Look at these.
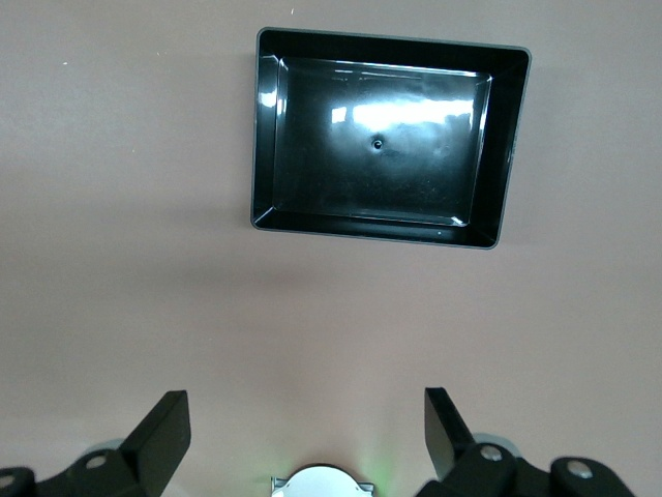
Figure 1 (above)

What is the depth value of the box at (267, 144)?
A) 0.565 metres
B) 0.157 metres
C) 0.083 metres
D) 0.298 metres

A

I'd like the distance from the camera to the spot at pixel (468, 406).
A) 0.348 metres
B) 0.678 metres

B

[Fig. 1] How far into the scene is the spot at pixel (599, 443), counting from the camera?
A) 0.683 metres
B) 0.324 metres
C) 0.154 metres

A

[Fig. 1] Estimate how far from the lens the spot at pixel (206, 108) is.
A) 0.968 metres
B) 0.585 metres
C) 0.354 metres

B

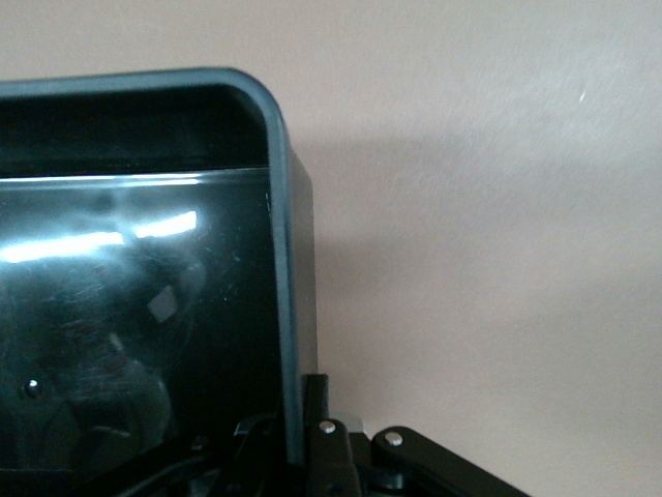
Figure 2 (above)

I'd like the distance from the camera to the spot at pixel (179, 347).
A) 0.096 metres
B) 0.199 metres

B

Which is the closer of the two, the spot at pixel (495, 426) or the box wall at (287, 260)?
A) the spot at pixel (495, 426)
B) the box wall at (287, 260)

B

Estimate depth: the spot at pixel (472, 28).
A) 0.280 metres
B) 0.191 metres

B

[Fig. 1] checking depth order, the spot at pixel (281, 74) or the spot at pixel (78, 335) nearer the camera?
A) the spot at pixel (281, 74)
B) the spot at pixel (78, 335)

A

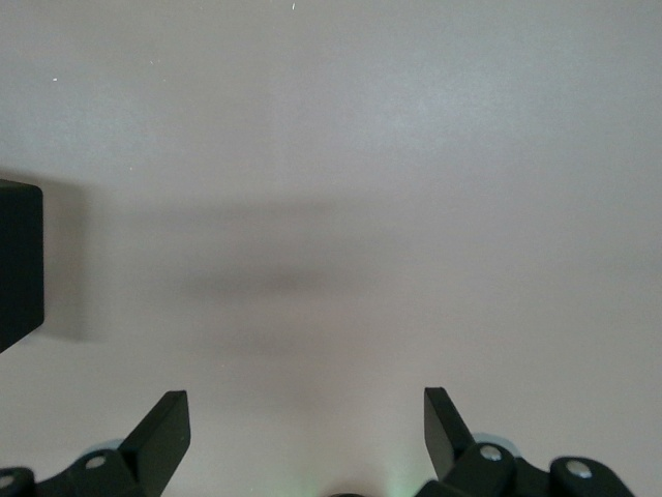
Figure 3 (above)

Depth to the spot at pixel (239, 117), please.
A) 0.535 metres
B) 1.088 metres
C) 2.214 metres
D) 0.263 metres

A

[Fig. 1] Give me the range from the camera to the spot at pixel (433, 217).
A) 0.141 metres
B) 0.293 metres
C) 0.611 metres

C

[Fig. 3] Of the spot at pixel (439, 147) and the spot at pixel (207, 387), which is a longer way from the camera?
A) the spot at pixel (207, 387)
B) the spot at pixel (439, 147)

A

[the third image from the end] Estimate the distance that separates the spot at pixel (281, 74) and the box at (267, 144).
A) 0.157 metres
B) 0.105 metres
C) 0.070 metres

B

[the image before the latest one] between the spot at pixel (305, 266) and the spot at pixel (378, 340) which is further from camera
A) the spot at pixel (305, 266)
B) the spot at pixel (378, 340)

B

